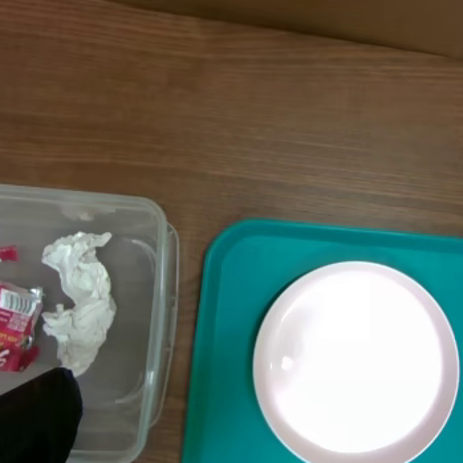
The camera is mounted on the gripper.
In the direction the gripper is pointing, how far off is the round white plate seen at (354, 356)? A rough figure will do. Tell me briefly.
I'd say 10 in.
Is it a move to the right to line the TCP up with the round white plate seen at (354, 356)?
yep
